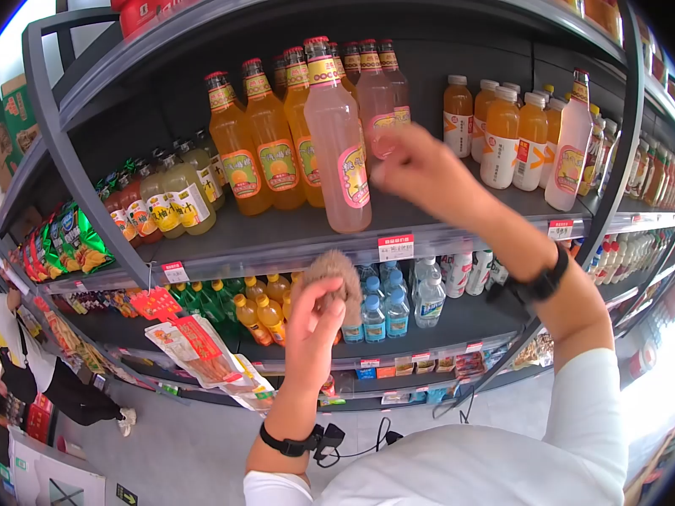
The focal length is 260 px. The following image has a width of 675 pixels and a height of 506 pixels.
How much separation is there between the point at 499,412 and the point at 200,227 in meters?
1.62

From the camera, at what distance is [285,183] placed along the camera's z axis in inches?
15.88

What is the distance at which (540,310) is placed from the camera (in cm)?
23.4

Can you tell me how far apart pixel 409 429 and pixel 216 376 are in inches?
45.09

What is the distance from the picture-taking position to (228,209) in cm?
49.1

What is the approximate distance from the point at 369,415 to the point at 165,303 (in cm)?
118.2

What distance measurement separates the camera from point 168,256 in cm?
41.3

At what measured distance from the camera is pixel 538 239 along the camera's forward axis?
208 millimetres

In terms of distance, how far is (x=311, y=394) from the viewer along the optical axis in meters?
0.27

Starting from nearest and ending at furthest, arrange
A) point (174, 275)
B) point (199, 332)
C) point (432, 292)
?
point (174, 275), point (199, 332), point (432, 292)

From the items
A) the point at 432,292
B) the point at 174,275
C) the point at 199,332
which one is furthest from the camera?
the point at 432,292

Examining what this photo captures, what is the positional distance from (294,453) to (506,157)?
1.836 ft

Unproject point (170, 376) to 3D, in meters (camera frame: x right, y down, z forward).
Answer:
(-0.866, 0.639, 1.028)

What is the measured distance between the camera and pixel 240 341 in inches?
28.69

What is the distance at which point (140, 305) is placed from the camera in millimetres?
396

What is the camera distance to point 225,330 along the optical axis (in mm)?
810

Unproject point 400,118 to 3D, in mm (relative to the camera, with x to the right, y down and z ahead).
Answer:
(120, -253, 429)

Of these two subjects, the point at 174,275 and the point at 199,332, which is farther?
the point at 199,332

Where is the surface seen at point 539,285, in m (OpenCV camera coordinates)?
(0.225, 0.034, 0.221)

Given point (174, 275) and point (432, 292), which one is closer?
point (174, 275)

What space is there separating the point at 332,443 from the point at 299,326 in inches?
7.66

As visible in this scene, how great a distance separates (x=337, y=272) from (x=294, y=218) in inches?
7.19
